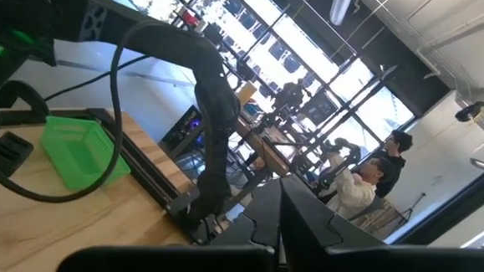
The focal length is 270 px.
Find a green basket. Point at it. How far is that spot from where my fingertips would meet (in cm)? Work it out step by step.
Where the fingertips would meet: pixel (283, 191), depth ≈ 11.0 cm
Green basket: pixel (77, 144), depth ≈ 59.1 cm
Forward = object depth − fingertip depth = 59.1 − 11.0 = 48.1 cm
Right of the fingertips ≈ -40.9 cm
Down from the fingertips ≈ -1.8 cm
Straight-line distance = √(forward² + right² + down²) = √(48.1² + (-40.9)² + (-1.8)²) = 63.2 cm
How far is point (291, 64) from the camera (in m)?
4.037
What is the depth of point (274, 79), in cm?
408.6
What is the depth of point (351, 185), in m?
2.021
